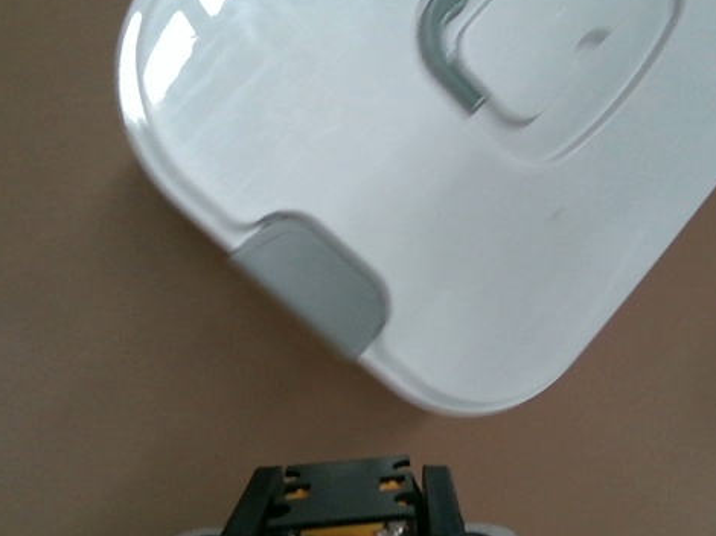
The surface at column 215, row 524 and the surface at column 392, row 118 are 29 centimetres apart.
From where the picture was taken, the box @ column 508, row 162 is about 25 centimetres away.
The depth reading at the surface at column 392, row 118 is 24 centimetres.
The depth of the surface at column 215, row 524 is 39 centimetres.
